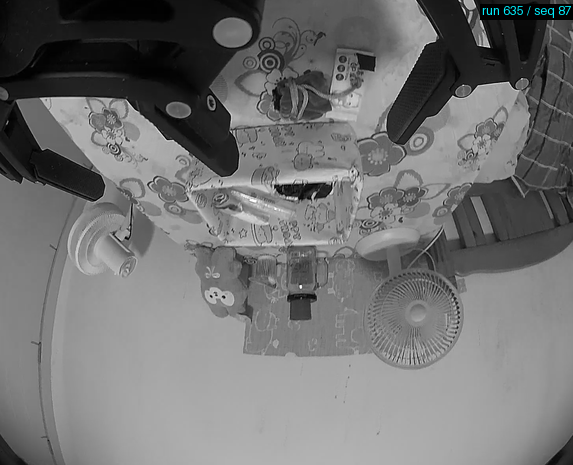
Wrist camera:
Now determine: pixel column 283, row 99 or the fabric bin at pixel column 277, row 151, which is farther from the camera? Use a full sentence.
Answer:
Of pixel column 283, row 99 and the fabric bin at pixel column 277, row 151, the camera is farther from the fabric bin at pixel column 277, row 151.
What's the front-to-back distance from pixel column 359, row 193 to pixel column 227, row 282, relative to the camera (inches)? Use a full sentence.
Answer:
The distance from the camera to pixel column 227, row 282 exceeds that to pixel column 359, row 193 by 14.7 inches.
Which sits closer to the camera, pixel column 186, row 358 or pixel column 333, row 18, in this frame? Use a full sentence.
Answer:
Of the two, pixel column 186, row 358 and pixel column 333, row 18, the one nearest the camera is pixel column 333, row 18.
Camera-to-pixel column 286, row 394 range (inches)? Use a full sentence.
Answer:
Pixel column 286, row 394 lies at roughly 22.5 inches from the camera.
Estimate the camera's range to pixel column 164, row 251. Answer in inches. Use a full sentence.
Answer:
The depth at pixel column 164, row 251 is 33.6 inches.
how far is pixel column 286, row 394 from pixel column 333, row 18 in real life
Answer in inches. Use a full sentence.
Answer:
Taking depth into account, pixel column 333, row 18 and pixel column 286, row 394 are 30.5 inches apart.
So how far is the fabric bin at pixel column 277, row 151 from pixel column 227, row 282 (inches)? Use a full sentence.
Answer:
The vector from the fabric bin at pixel column 277, row 151 to pixel column 227, row 282 has a length of 18.1 inches.
